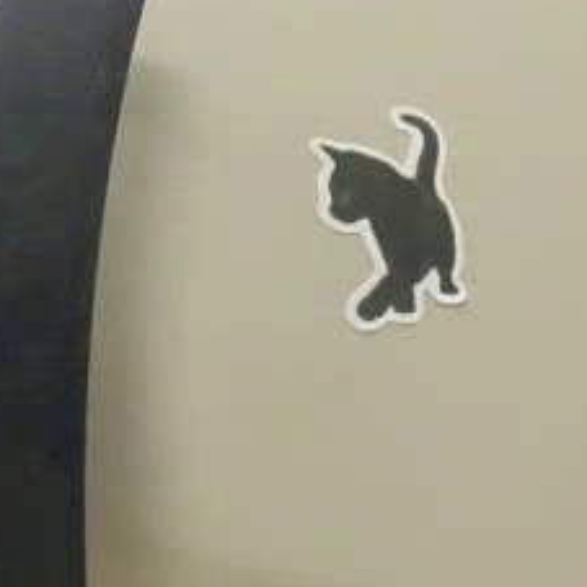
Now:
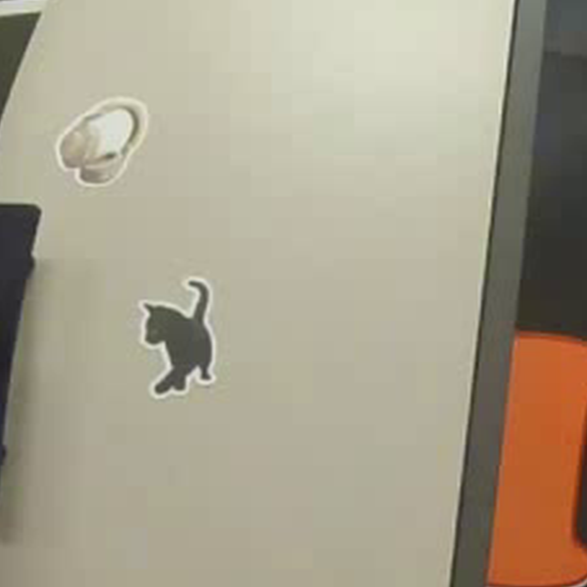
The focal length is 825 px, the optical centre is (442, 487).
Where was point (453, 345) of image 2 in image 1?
out of view
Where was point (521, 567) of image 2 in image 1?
out of view
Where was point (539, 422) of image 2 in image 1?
out of view
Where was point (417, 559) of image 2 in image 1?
out of view
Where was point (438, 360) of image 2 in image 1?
out of view
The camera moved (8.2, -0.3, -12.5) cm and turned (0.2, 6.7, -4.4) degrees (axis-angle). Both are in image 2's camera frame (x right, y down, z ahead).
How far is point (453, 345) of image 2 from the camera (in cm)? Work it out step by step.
In image 1: out of view, so can't triangulate
Depth ≈ 40.0 cm
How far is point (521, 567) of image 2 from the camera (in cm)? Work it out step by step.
In image 1: out of view, so can't triangulate
Depth ≈ 96.9 cm
